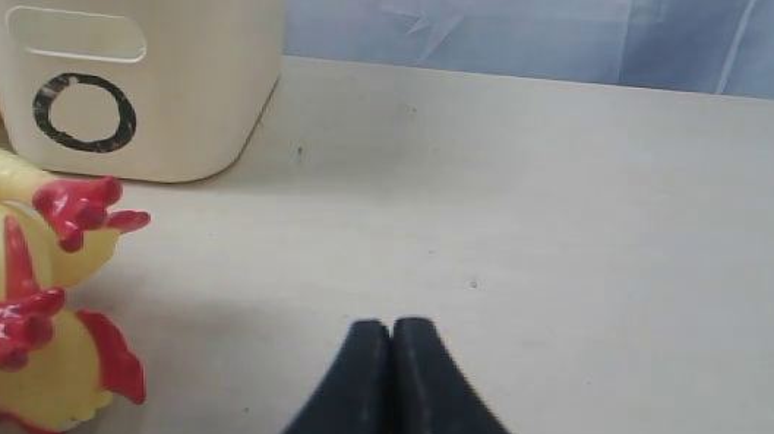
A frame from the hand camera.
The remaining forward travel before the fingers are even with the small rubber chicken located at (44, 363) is 5.9 inches.
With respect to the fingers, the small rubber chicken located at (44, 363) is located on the left.
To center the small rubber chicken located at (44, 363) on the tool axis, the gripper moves 5.4 inches left and 4.0 inches down.
